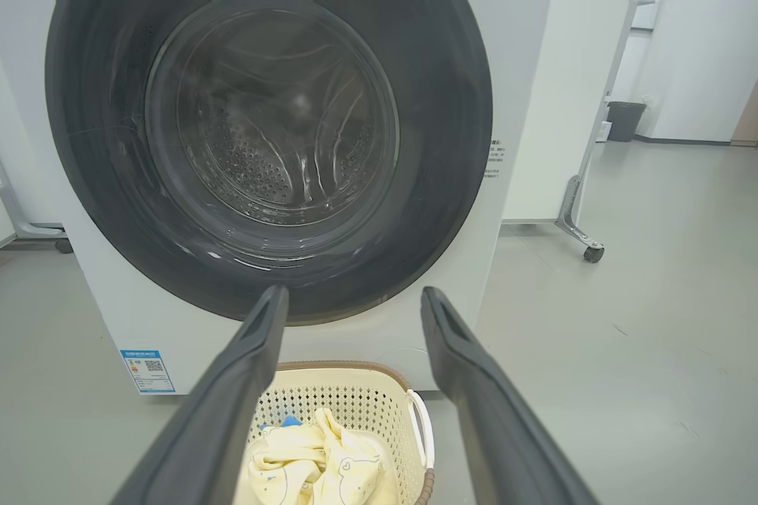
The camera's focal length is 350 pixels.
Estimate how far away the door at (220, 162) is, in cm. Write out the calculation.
Actual size ≈ 47.4 cm
Endpoints: (63, 162), (486, 162)
Size in pixels = 486 − 63 = 423 px
Depth = focal length × actual size / size in pixels = 350 × 47.4 / 423 = 39.2 cm
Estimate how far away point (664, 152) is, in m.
2.474
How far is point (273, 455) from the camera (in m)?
0.434
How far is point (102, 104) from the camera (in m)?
0.371
